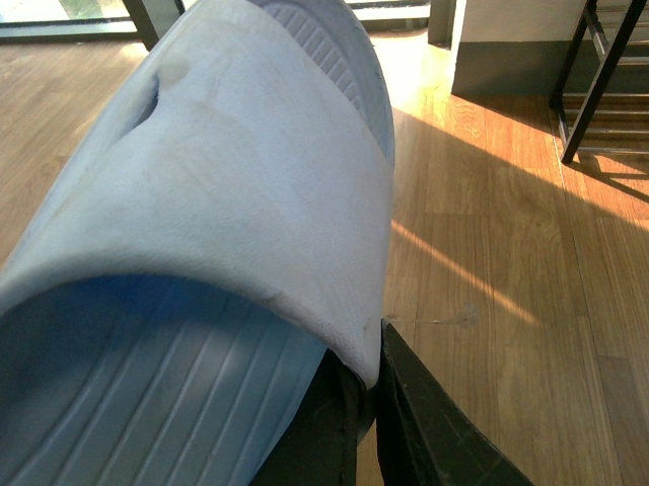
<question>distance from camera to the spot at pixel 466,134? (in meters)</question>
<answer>The spot at pixel 466,134 sits about 0.812 m away.</answer>
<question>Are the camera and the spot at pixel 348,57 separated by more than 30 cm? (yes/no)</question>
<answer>No.</answer>
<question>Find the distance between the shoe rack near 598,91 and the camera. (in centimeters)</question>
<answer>Somewhere near 62.0 cm.</answer>
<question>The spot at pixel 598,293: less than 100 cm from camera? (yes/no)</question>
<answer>Yes.</answer>
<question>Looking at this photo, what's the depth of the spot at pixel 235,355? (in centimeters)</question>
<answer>Roughly 12.2 cm from the viewpoint.</answer>
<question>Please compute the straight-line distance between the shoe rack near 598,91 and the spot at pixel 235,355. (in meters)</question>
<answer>Close to 0.727 m.</answer>
